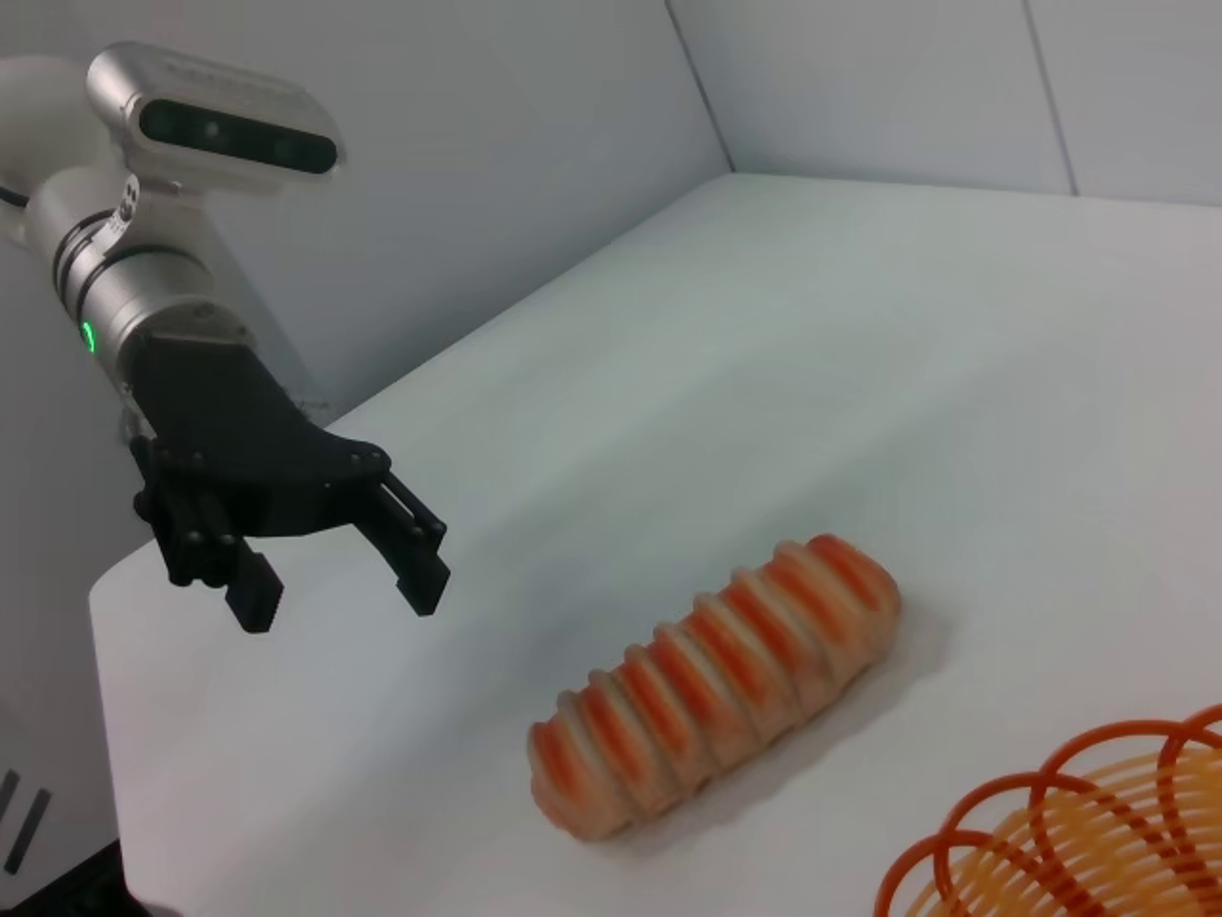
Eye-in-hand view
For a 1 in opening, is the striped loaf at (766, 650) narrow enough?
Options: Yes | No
No
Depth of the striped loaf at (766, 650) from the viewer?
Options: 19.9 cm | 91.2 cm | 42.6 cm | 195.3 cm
42.6 cm
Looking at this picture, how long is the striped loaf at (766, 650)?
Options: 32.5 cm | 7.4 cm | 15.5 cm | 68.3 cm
15.5 cm
